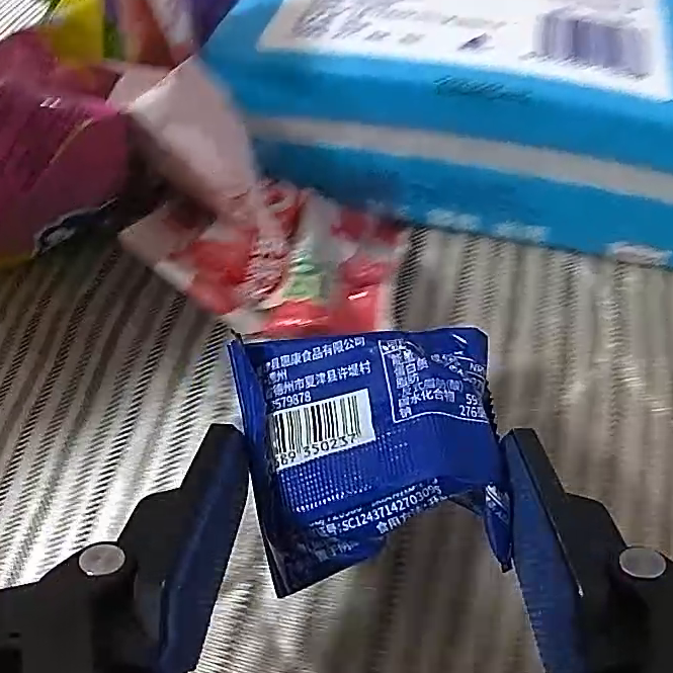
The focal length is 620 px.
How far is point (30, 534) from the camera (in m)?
0.14
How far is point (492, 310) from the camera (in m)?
0.18
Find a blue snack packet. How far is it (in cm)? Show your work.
Pixel: (362, 432)
Opposite edges: (250, 469), (495, 438)
Span in pixels = √((495 − 250)² + (469 − 438)²) = 247 px
Physical span ≈ 4.6 cm
Depth = focal length × physical span ÷ span in pixels = 620 × 4.6 ÷ 247 = 11.5 cm
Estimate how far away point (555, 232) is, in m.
0.18
